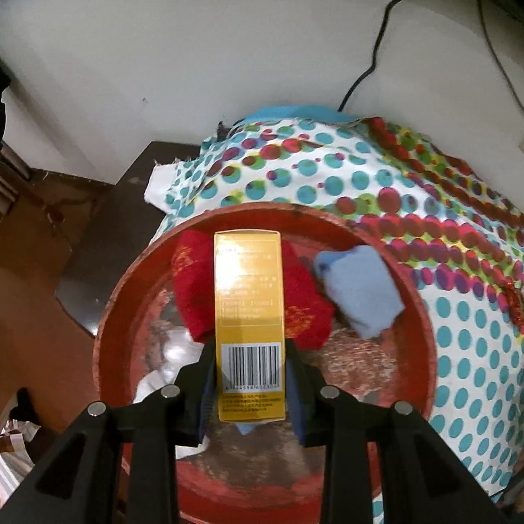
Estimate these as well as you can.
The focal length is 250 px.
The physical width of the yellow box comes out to 3 centimetres.
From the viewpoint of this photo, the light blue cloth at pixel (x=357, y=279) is 19 centimetres away.
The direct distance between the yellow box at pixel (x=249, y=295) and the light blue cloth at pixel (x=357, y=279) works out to 12 centimetres.
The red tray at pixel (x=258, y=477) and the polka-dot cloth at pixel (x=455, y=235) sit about 36 centimetres from each other.
